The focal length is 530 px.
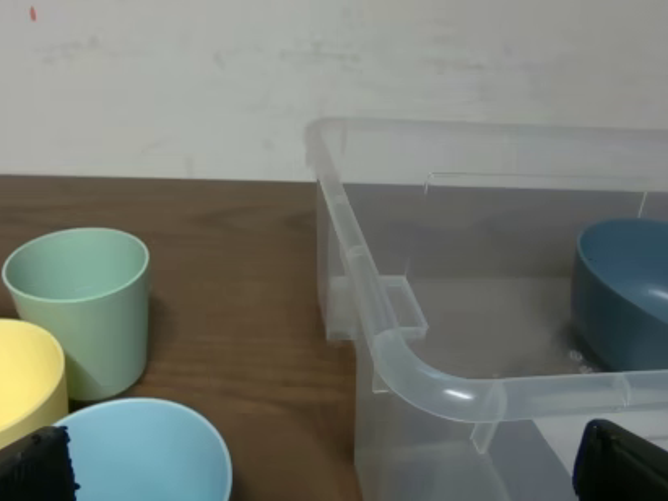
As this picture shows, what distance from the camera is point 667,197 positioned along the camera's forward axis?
1.432ft

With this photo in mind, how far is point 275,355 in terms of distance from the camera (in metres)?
0.361

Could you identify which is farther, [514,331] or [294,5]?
[294,5]

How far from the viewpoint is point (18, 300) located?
0.853 feet

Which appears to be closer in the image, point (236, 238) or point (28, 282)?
point (28, 282)

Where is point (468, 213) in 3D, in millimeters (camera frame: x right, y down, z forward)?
(105, -28, 418)

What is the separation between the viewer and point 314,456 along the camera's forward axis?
292 millimetres

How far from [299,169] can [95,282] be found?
0.321m

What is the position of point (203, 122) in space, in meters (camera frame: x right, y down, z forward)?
(-0.140, -0.136, 0.563)

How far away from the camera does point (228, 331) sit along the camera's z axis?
1.241 feet

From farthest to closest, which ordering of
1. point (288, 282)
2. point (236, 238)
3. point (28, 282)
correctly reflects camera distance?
point (236, 238) > point (288, 282) > point (28, 282)

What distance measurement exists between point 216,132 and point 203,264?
18.4 cm

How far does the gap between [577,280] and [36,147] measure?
1.768 ft

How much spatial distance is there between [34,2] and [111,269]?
1.067ft

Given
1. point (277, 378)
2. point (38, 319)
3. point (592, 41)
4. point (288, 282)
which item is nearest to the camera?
point (38, 319)

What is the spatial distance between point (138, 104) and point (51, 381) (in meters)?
0.383

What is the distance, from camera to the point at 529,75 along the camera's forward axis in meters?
0.577

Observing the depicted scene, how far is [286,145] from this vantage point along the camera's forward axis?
0.587 m

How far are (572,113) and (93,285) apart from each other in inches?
21.05

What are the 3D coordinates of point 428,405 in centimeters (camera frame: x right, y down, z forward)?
(2.7, 4.4, 15.0)

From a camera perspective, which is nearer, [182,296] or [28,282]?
[28,282]

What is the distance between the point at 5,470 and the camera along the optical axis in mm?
70

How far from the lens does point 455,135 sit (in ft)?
1.261
